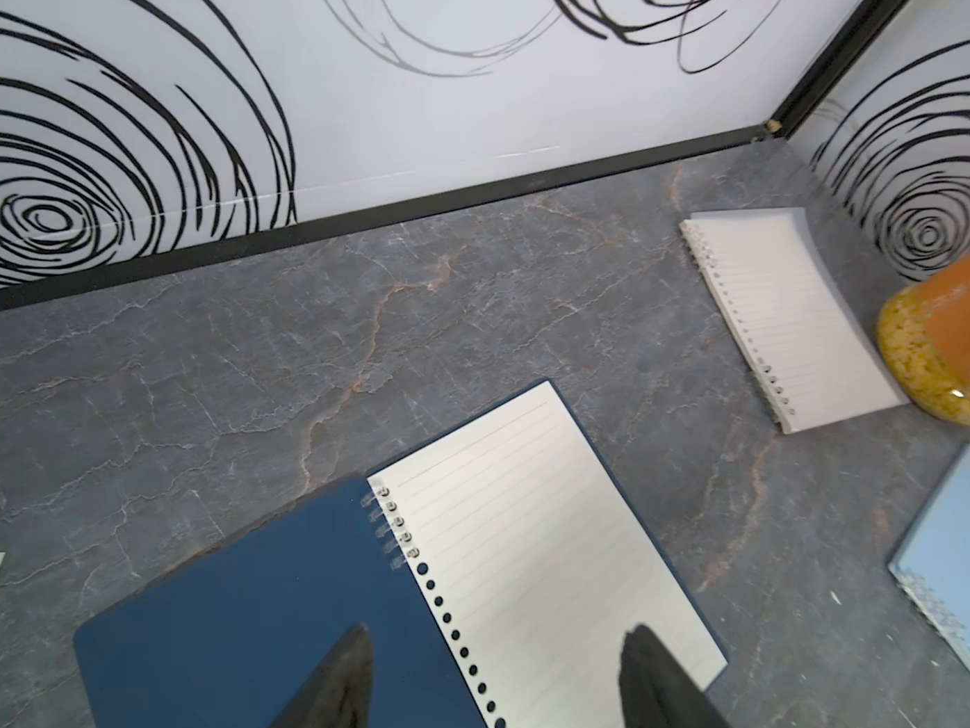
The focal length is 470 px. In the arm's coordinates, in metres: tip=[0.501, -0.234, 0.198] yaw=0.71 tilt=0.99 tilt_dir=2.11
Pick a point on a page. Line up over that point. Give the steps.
Page: at (548, 571)
Spot straight below the gripper: (411, 643)
Offset right in the picture ≈ 0.080 m
Offset up in the picture ≈ 0.037 m
Picture right, in the arm's axes = (cos(yaw), sin(yaw)) = (cos(0.71), sin(0.71)) = (0.758, 0.652)
Picture up, in the arm's axes = (-sin(yaw), cos(yaw)) = (-0.652, 0.758)
Move = offset right · picture right + offset up · picture up = 0.080 · (0.758, 0.652) + 0.037 · (-0.652, 0.758) = (0.037, 0.080) m
New position = tip + move = (0.501, -0.234) + (0.037, 0.080) = (0.538, -0.154) m
Distance to move = √(0.037² + 0.080²) = 0.088 m
Already lined up (within 0.02 m)? 0.088 ≥ 0.02, so no
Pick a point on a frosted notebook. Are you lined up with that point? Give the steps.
Frosted notebook: at (817, 366)
Spot straight below the gripper: (411, 643)
Offset right in the picture ≈ 0.344 m
Offset up in the picture ≈ 0.207 m
Picture right, in the arm's axes = (cos(yaw), sin(yaw)) = (cos(0.71), sin(0.71)) = (0.758, 0.652)
Picture up, in the arm's axes = (-sin(yaw), cos(yaw)) = (-0.652, 0.758)
Move = offset right · picture right + offset up · picture up = 0.344 · (0.758, 0.652) + 0.207 · (-0.652, 0.758) = (0.126, 0.381) m
New position = tip + move = (0.501, -0.234) + (0.126, 0.381) = (0.627, 0.147) m
Distance to move = √(0.126² + 0.381²) = 0.401 m
Lined up (within 0.02 m)? 0.401 ≥ 0.02, so no
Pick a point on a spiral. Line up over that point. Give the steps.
Spiral: at (39, 154)
Spot straight below the gripper: (411, 643)
Offset right in the picture ≈ -0.233 m
Offset up in the picture ≈ 0.226 m
Picture right, in the arm's axes = (cos(yaw), sin(yaw)) = (cos(0.71), sin(0.71)) = (0.758, 0.652)
Picture up, in the arm's axes = (-sin(yaw), cos(yaw)) = (-0.652, 0.758)
Move = offset right · picture right + offset up · picture up = -0.233 · (0.758, 0.652) + 0.226 · (-0.652, 0.758) = (-0.324, 0.019) m
New position = tip + move = (0.501, -0.234) + (-0.324, 0.019) = (0.177, -0.215) m
Distance to move = √((-0.324)² + 0.019²) = 0.325 m
Already lined up (within 0.02 m)? 0.325 ≥ 0.02, so no
